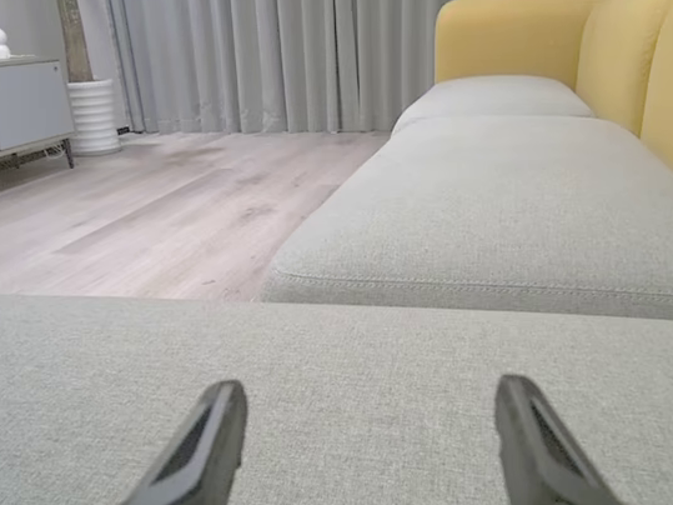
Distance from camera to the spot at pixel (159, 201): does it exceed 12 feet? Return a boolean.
False

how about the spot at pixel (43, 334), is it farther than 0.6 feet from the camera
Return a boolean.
True

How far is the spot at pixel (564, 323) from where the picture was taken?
1.4 feet.

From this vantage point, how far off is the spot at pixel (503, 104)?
6.0 feet.

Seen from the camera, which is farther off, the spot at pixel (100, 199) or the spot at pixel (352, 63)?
The spot at pixel (352, 63).

